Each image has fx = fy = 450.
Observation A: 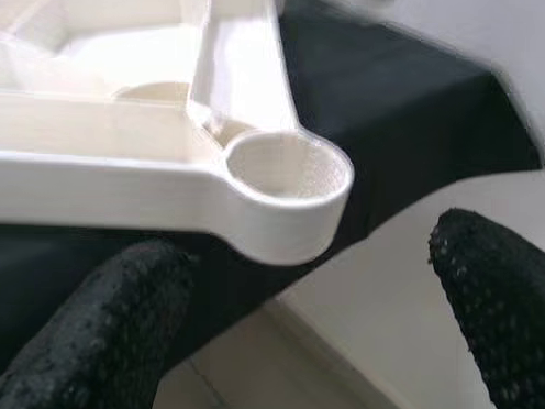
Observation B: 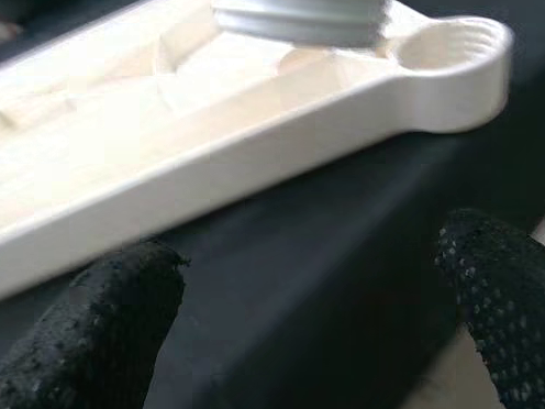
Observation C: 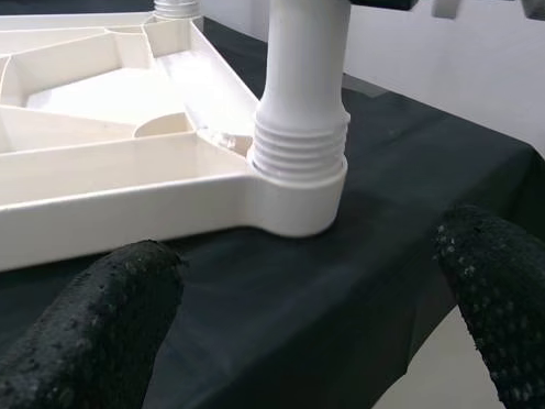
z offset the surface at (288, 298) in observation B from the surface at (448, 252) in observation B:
9.9 cm
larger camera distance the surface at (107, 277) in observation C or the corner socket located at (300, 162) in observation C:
the corner socket located at (300, 162) in observation C
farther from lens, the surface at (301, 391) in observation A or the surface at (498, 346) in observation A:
the surface at (301, 391) in observation A
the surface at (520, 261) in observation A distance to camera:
7.4 cm
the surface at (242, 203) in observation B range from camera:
23.0 cm
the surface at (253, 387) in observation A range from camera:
84.3 cm
